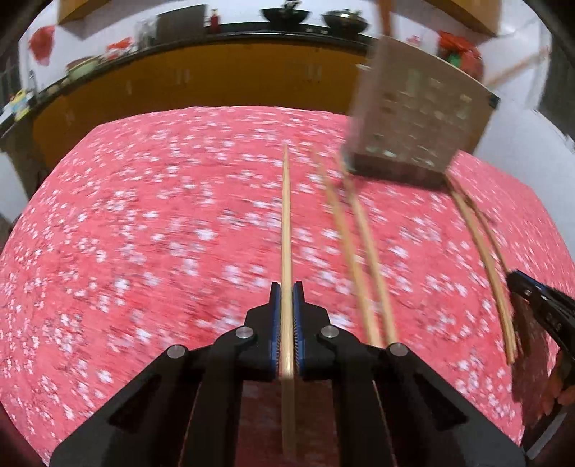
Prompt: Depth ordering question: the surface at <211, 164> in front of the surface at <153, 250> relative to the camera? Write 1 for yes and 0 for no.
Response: 0

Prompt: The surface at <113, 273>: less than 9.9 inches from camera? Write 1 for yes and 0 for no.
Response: 1

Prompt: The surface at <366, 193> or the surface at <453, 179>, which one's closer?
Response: The surface at <366, 193>

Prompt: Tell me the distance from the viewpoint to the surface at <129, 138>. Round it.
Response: Approx. 9 inches

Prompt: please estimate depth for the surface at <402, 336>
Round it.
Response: Approx. 5 inches

